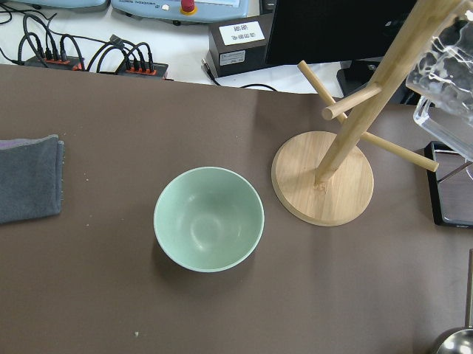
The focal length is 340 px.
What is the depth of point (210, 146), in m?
0.521
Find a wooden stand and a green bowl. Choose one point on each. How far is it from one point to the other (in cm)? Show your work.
Wooden stand: pixel (321, 172), depth ≈ 47.3 cm
Green bowl: pixel (209, 213), depth ≈ 46.2 cm
Offset in the image plane ≈ 16.3 cm
Depth offset = 47.3 - 46.2 = 1.1 cm
Total distance = sqrt(offset in the image plane^2 + depth offset^2) = sqrt(16.3^2 + 1.1^2) = 16.3 cm
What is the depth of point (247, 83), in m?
0.703
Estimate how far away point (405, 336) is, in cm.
42.3
